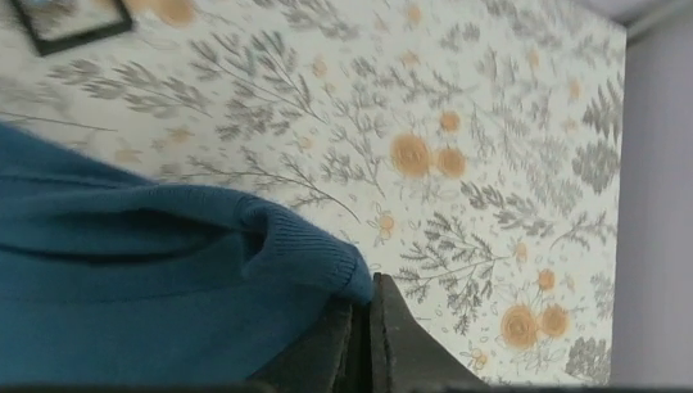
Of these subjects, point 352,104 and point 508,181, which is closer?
point 352,104

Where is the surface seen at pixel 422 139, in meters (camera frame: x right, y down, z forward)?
(0.068, -0.050, 0.492)

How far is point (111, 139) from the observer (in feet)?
1.296

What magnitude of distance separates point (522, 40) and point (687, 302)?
11.70 inches

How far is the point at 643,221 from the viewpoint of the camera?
555 mm

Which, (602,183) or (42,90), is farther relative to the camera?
(602,183)

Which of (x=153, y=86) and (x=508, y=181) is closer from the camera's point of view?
(x=153, y=86)

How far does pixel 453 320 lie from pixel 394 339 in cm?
38.6

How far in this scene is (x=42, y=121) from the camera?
0.381 m

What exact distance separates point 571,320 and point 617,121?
22.9 centimetres

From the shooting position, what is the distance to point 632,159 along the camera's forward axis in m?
0.584

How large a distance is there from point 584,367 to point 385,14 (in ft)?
1.230

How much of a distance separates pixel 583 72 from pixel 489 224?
0.219m

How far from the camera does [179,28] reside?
0.431 metres

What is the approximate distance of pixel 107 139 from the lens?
0.394 metres

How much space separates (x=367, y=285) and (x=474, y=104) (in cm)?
42.3

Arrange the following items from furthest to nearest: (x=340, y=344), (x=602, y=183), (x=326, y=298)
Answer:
1. (x=602, y=183)
2. (x=326, y=298)
3. (x=340, y=344)

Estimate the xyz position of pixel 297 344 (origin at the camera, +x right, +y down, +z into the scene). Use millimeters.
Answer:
(-8, 26, 95)

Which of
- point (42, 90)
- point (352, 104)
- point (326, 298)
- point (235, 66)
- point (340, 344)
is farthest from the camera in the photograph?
point (352, 104)

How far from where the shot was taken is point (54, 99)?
0.387 metres

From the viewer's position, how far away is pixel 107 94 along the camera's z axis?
15.79 inches

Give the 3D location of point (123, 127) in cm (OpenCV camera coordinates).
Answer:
(-15.7, -4.8, 40.0)

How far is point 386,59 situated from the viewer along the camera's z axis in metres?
0.496
